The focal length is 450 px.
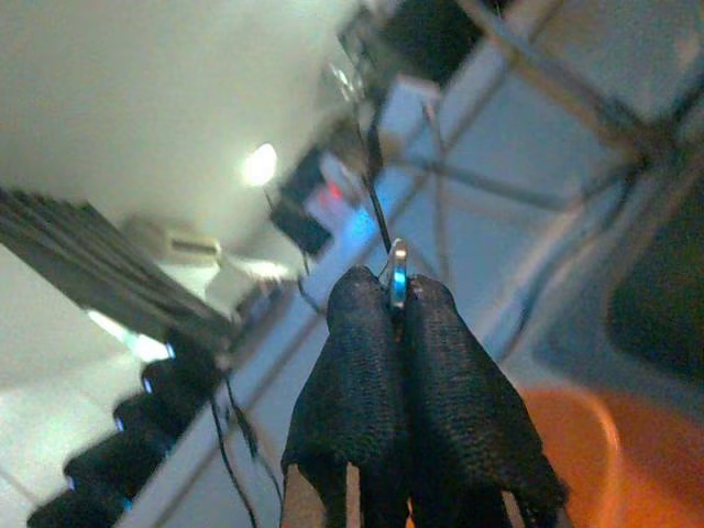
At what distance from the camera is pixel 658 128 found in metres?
0.44

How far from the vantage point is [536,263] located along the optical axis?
1.654 feet

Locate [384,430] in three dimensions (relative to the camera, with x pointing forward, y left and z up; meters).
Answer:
(0.058, -0.003, -0.021)

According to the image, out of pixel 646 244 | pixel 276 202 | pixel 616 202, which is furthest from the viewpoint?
pixel 276 202

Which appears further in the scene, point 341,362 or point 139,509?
point 139,509

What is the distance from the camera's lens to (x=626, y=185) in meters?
0.48

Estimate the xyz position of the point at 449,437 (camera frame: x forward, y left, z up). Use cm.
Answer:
(5.8, -1.2, -2.2)

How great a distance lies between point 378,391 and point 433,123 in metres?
0.47

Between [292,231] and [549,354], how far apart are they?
33.8 cm

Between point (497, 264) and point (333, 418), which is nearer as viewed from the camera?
point (333, 418)

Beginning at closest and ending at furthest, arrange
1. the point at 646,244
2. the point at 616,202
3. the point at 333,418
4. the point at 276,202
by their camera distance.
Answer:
the point at 333,418
the point at 646,244
the point at 616,202
the point at 276,202

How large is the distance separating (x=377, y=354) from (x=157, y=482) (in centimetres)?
56.9

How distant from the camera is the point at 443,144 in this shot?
1.628 feet

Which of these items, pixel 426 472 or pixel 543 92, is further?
pixel 543 92

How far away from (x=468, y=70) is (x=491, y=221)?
0.559 ft

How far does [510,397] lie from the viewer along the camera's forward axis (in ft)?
0.21

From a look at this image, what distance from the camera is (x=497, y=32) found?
45.9 centimetres

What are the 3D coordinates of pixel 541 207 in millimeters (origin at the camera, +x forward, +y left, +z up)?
(508, -211, 74)

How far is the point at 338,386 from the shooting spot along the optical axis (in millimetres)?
64

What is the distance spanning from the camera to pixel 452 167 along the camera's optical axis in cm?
51.4

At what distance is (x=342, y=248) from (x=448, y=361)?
0.44m

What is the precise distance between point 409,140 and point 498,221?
14.0 centimetres

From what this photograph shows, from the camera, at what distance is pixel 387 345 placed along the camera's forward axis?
7.2cm
